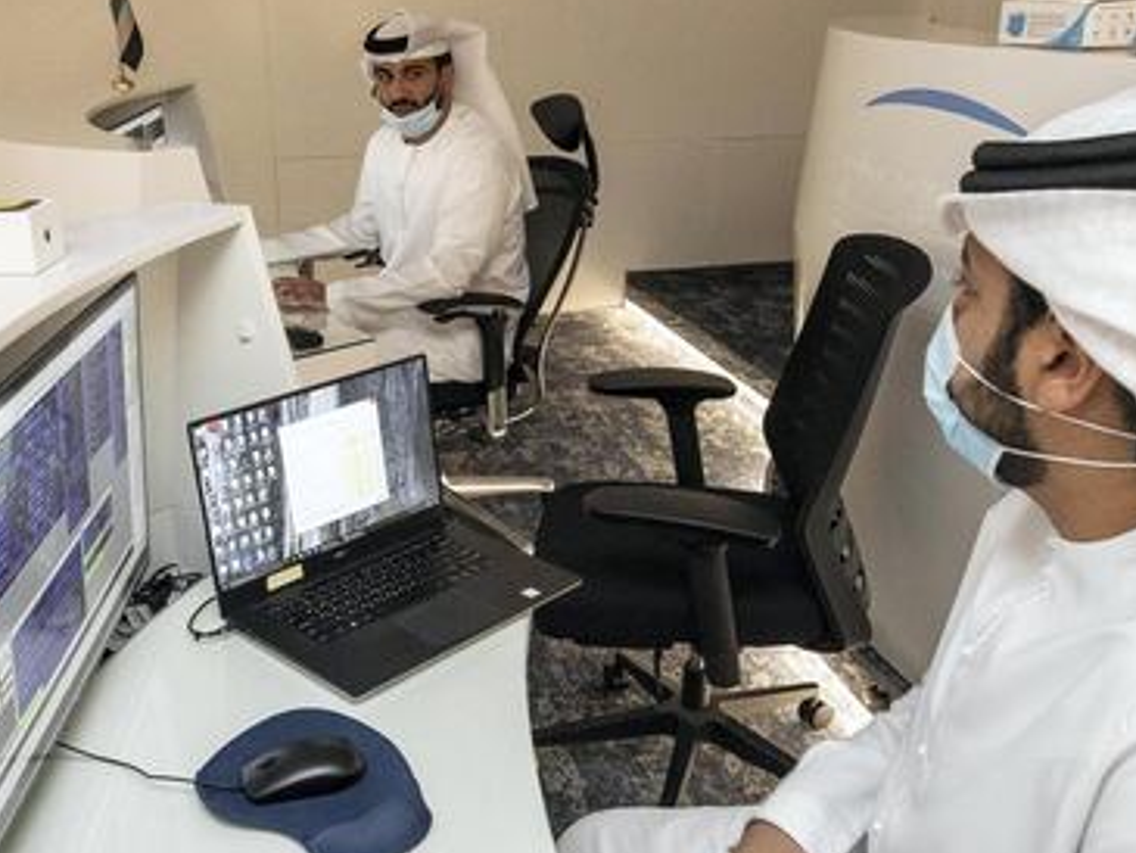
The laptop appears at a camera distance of 5 ft.
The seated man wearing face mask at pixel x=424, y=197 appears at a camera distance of 10 ft.
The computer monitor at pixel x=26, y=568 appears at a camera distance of 4 ft.
